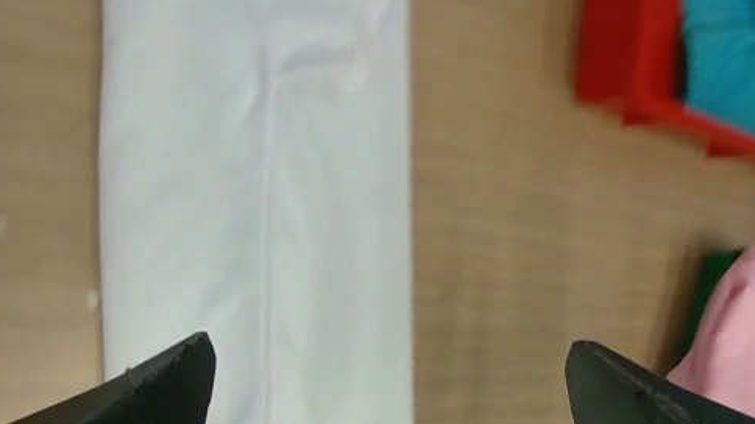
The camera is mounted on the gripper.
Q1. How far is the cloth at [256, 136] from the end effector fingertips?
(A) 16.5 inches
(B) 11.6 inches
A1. (B) 11.6 inches

